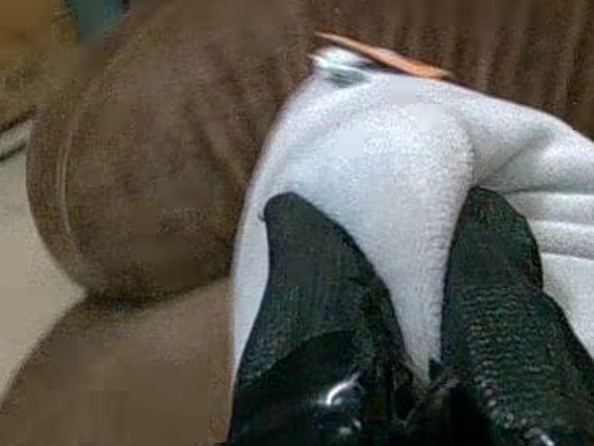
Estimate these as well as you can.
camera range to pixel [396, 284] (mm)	67
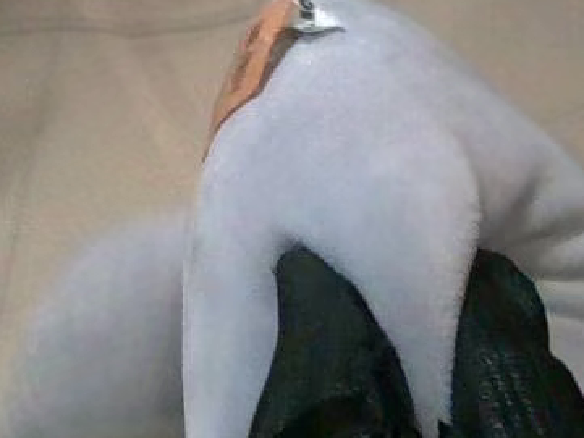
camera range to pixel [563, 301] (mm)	109
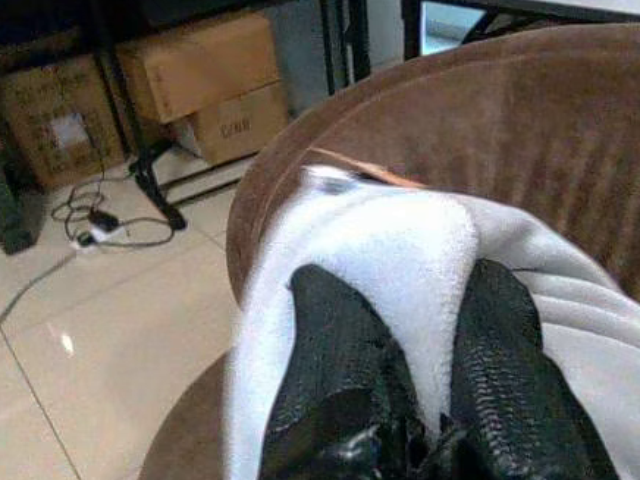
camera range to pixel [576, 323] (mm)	111
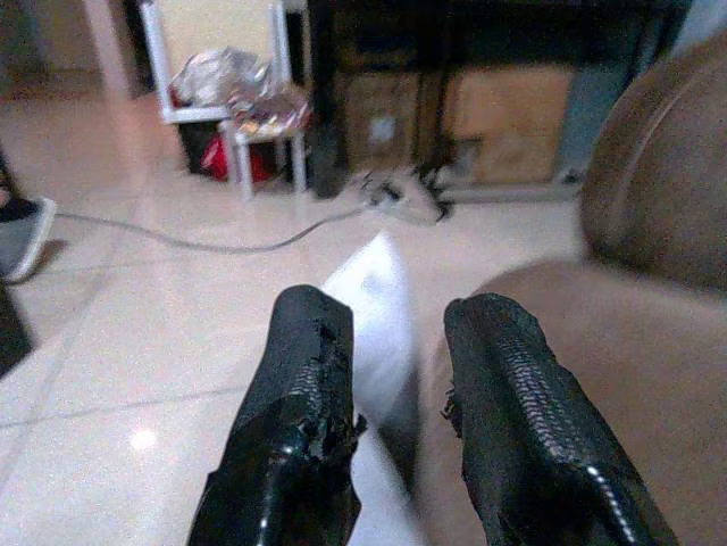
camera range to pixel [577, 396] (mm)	66
